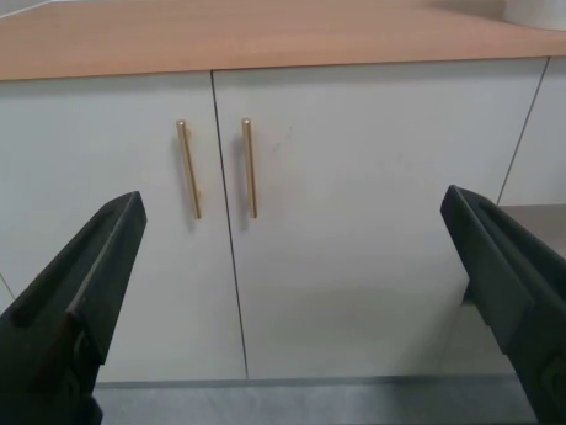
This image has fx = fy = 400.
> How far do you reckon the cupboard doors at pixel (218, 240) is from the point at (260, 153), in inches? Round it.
6
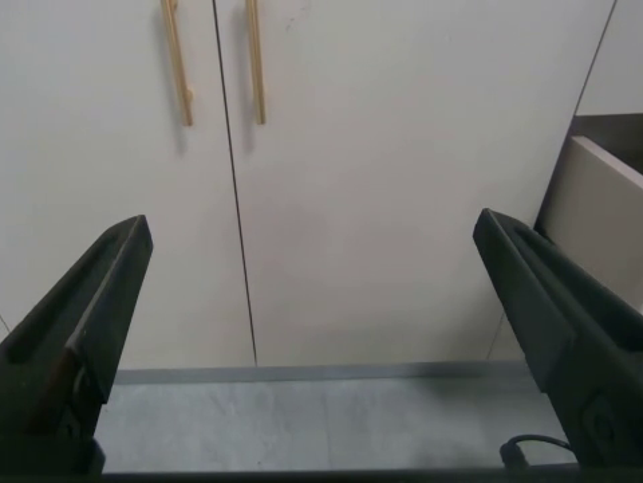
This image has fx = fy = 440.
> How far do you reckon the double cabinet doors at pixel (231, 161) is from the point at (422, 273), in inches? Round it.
13
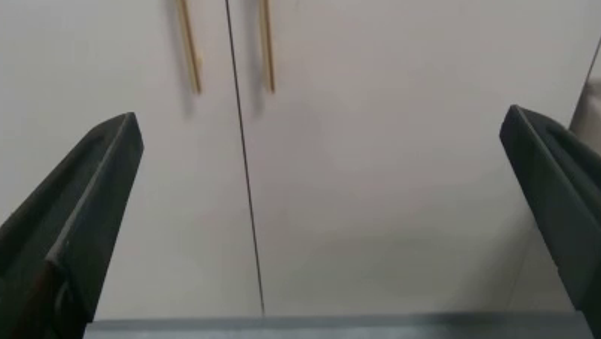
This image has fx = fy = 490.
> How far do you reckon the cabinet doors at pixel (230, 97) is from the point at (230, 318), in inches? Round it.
17
